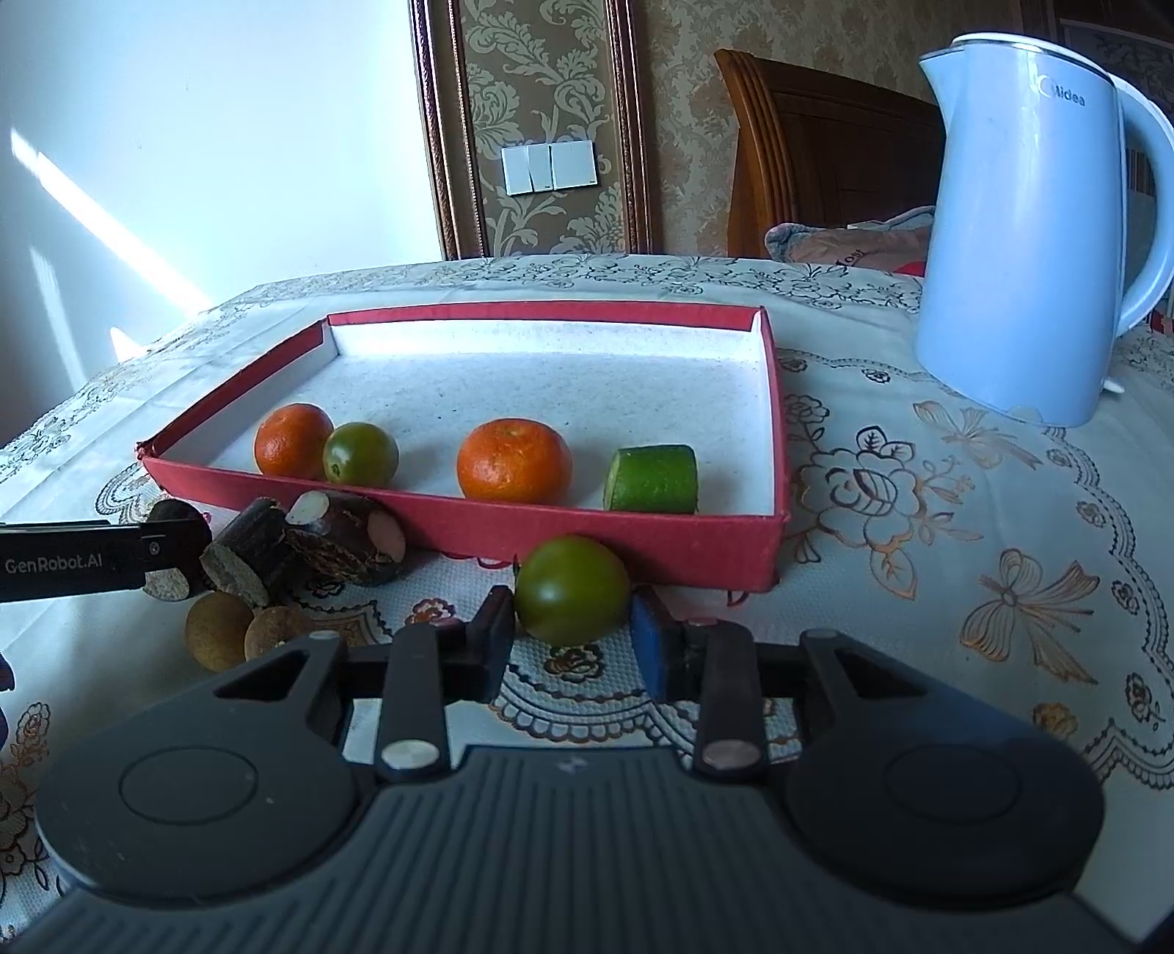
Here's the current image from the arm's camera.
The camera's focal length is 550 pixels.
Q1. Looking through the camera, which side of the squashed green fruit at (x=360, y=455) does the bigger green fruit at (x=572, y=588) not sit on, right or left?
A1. left

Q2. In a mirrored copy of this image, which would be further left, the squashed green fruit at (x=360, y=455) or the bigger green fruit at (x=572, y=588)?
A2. the bigger green fruit

